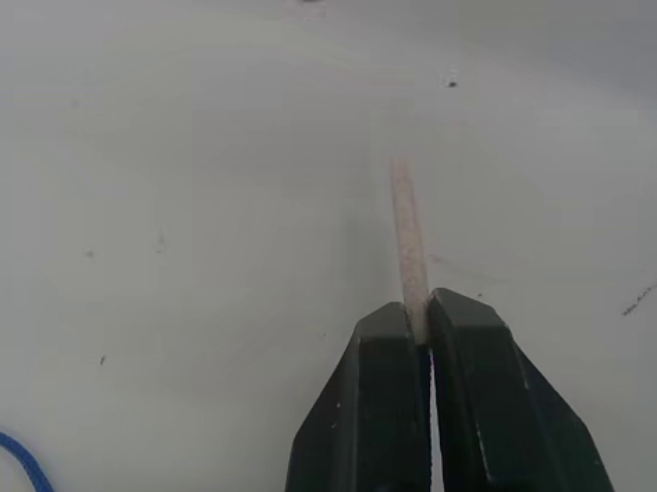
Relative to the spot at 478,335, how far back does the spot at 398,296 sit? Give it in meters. 0.062 m
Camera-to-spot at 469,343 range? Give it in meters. 0.073 m
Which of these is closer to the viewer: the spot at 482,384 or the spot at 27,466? The spot at 482,384
